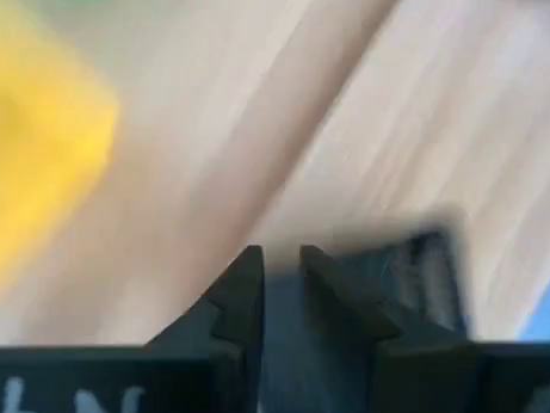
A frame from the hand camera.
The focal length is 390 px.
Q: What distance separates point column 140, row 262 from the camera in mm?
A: Seen from the camera, point column 140, row 262 lies at a depth of 252 mm.
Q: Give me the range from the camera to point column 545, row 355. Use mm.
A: The camera sees point column 545, row 355 at a depth of 36 mm.
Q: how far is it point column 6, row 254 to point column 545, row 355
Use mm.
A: Measured in 3D, the distance from point column 6, row 254 to point column 545, row 355 is 273 mm.
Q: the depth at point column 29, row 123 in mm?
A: The camera sees point column 29, row 123 at a depth of 230 mm.
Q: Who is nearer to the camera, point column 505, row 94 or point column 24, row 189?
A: Weighing point column 505, row 94 against point column 24, row 189 for camera distance, the nearer is point column 24, row 189.
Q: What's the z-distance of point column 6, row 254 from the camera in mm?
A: The distance between the lens and point column 6, row 254 is 228 mm.
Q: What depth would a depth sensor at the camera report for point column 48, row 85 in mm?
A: Point column 48, row 85 has a depth from the camera of 233 mm.
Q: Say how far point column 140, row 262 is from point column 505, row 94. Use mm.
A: Point column 140, row 262 and point column 505, row 94 sit about 283 mm from each other.
